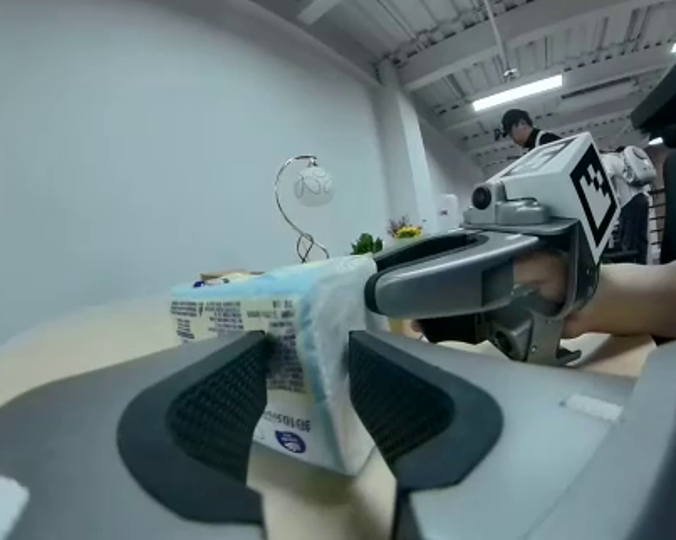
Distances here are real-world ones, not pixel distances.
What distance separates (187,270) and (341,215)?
3.827 feet

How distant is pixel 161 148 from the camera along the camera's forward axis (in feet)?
3.051

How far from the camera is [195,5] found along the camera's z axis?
861mm

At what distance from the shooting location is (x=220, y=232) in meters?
1.209

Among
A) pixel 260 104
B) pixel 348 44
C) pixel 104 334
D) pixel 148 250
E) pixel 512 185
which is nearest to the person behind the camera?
pixel 512 185

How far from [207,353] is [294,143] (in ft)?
5.617

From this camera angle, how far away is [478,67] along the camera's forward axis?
8.040 feet

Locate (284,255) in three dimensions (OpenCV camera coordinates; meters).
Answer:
(-0.325, -0.082, 1.521)

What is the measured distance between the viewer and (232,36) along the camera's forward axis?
109.3 cm

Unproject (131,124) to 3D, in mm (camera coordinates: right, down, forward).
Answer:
(-942, -632, 799)

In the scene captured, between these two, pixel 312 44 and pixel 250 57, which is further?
pixel 312 44

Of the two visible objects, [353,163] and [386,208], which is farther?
[386,208]

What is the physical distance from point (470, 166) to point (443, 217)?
2.396 m

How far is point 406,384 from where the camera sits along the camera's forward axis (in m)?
0.075

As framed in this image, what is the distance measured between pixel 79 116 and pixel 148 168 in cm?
40.6

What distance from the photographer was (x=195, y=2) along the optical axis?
0.856 metres

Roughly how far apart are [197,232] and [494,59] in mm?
3764

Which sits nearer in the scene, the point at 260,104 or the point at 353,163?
the point at 260,104

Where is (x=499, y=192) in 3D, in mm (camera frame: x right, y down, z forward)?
(129, -56, 181)

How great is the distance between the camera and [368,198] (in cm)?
214.1

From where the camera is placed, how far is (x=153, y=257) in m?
0.977

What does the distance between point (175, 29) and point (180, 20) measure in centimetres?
8.6

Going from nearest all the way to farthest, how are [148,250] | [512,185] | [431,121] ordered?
[512,185], [148,250], [431,121]
